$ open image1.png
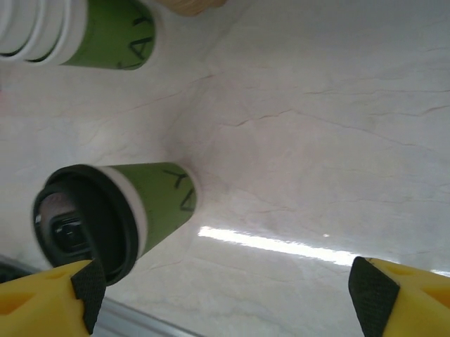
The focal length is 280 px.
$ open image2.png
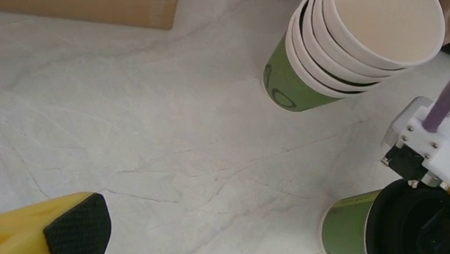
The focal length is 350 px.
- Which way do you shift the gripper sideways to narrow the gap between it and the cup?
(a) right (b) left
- a
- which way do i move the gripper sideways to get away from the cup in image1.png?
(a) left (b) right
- b
